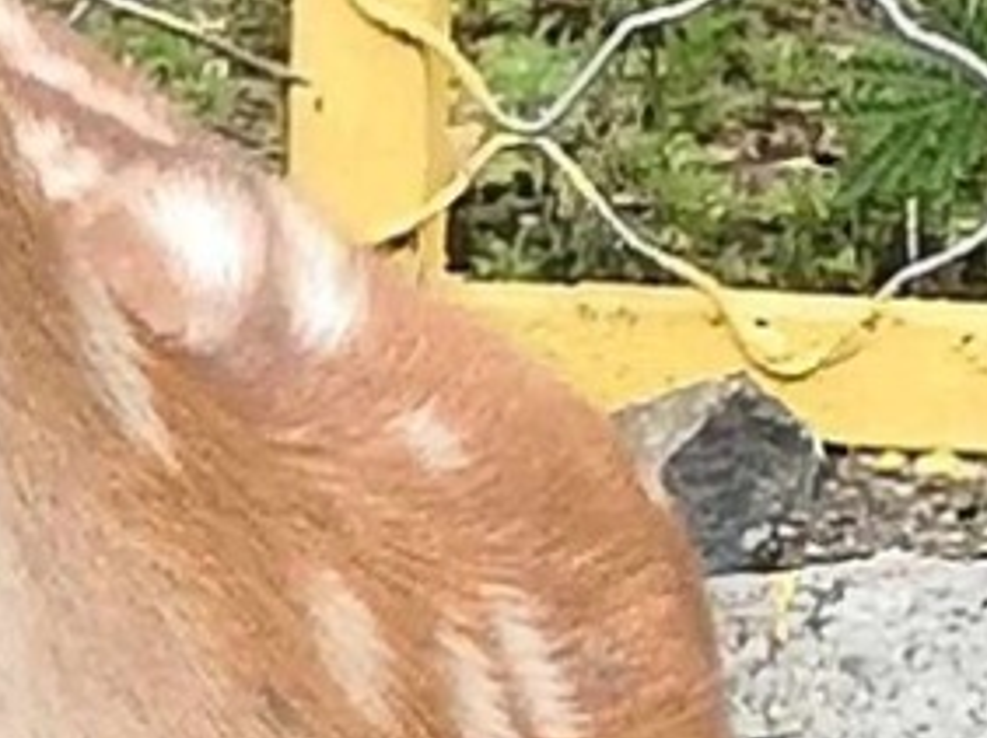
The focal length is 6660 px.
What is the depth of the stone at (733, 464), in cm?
390.2
